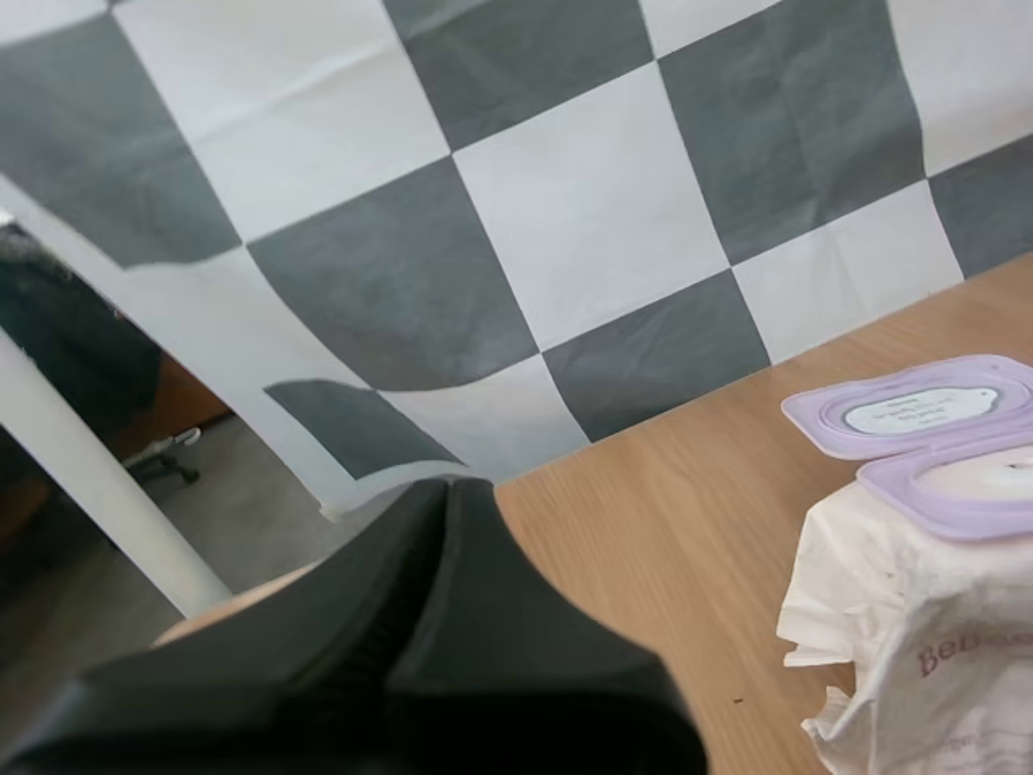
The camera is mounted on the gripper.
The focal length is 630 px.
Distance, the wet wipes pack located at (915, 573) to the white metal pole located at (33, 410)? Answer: Somewhere around 52.3 cm.
